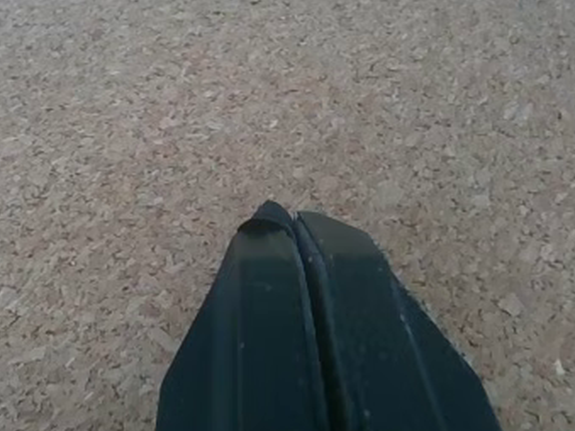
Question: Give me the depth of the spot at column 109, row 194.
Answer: 121 mm

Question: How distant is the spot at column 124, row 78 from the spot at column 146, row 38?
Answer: 16 mm

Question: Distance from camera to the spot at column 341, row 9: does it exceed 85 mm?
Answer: yes

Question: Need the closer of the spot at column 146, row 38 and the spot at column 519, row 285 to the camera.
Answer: the spot at column 519, row 285

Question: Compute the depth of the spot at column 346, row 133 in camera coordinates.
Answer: 132 mm

